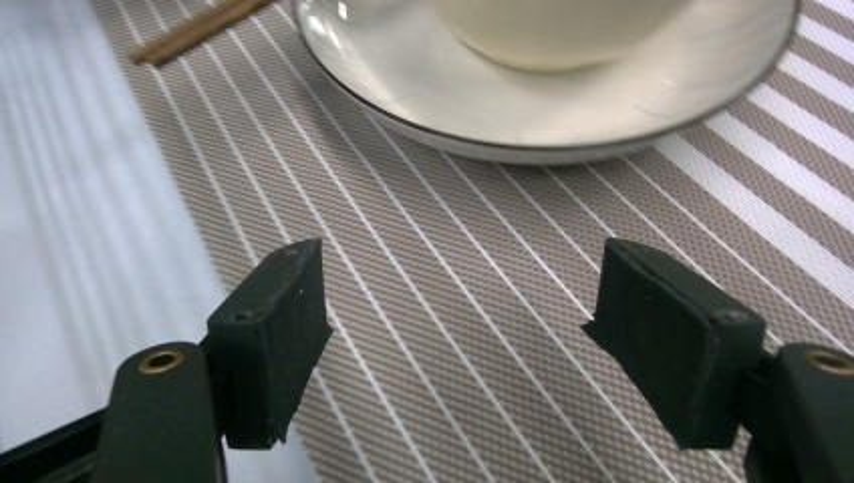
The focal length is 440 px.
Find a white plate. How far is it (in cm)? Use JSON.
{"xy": [496, 113], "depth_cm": 16.0}
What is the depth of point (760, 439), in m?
0.063
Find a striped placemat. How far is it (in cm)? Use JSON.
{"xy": [466, 391], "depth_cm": 12.4}
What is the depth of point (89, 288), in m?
0.148
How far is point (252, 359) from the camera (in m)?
0.068
